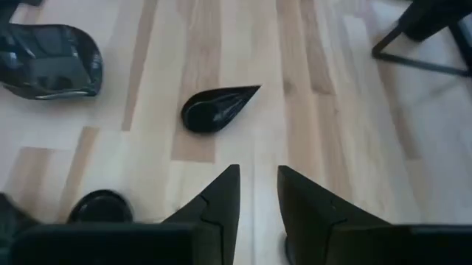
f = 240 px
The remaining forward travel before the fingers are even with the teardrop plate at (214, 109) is 16.5 centimetres.
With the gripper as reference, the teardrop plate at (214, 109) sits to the left.
